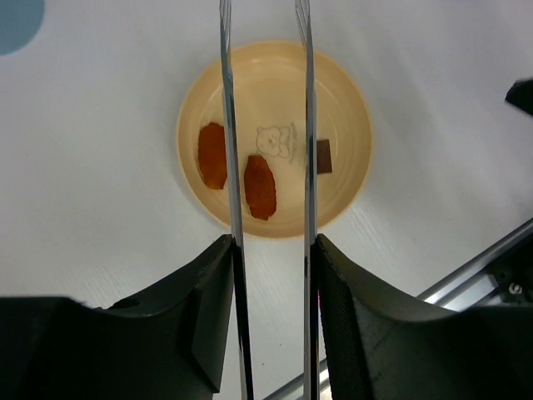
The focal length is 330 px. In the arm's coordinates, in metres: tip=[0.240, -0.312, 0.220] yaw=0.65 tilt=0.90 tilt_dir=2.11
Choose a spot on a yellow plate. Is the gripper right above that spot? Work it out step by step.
Yellow plate: pixel (269, 68)
Spot straight below the gripper: (250, 222)
Offset right in the image ≈ 0.020 m
Offset up in the image ≈ 0.159 m
Image right, in the arm's axes = (cos(yaw), sin(yaw)) = (cos(0.65), sin(0.65)) = (0.796, 0.605)
Image up, in the arm's axes = (-sin(yaw), cos(yaw)) = (-0.605, 0.796)
Move = offset right × image right + offset up × image up = 0.020 × (0.796, 0.605) + 0.159 × (-0.605, 0.796) = (-0.080, 0.139) m
New position = tip + move = (0.240, -0.312) + (-0.080, 0.139) = (0.160, -0.173) m
Distance to move = √((-0.080)² + 0.139²) = 0.160 m
Lined up (within 0.02 m)? 0.160 ≥ 0.02, so no
